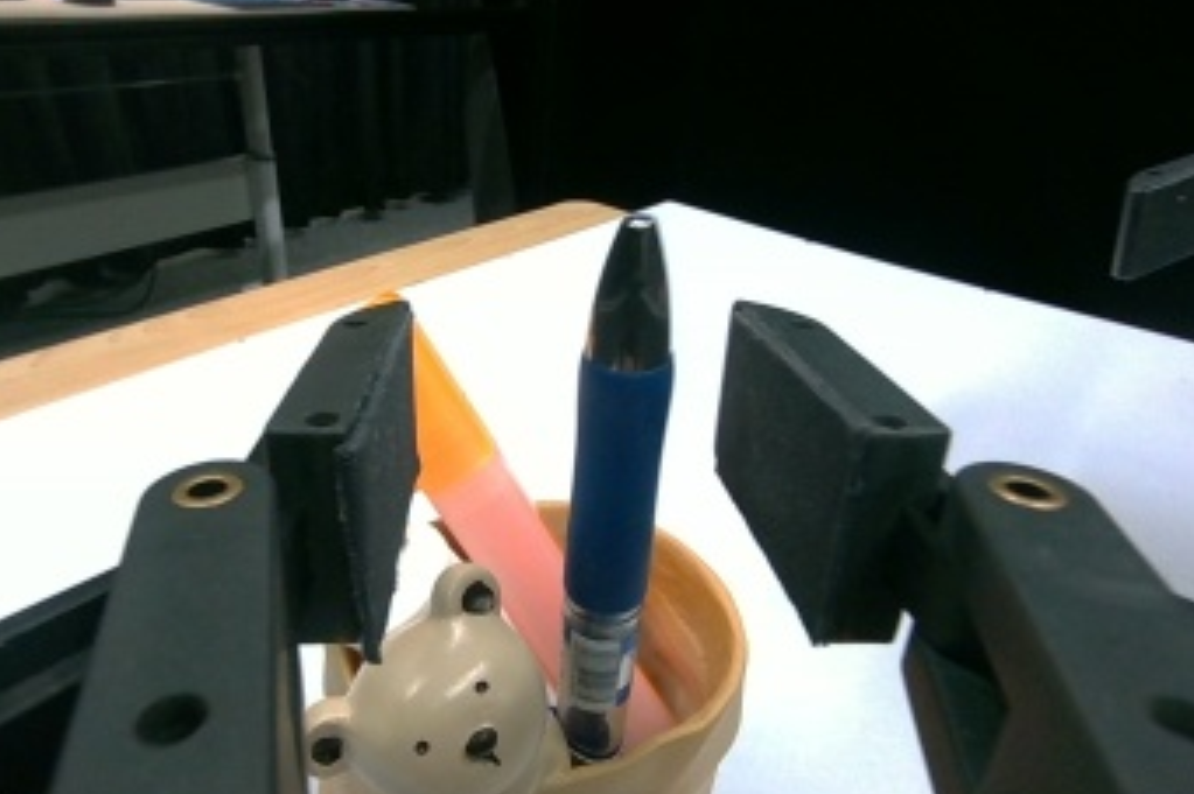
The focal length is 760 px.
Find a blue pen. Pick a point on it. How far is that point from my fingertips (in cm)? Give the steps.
Where the fingertips would meet: at (547, 366), depth ≈ 10.8 cm
Blue pen: at (625, 386), depth ≈ 8.6 cm
Forward = object depth - fingertip depth = 8.6 - 10.8 = -2.2 cm
Right of the fingertips ≈ 0.8 cm
Down from the fingertips ≈ 0.3 cm
Straight-line distance = √(forward² + right² + down²) = √((-2.2)² + 0.8² + 0.3²) = 2.4 cm
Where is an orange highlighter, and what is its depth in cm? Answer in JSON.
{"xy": [467, 480], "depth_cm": 14.0}
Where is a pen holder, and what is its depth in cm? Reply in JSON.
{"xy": [656, 778], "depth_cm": 12.3}
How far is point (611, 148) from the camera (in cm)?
127.5
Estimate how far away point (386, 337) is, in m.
0.101
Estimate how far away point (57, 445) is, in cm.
31.1
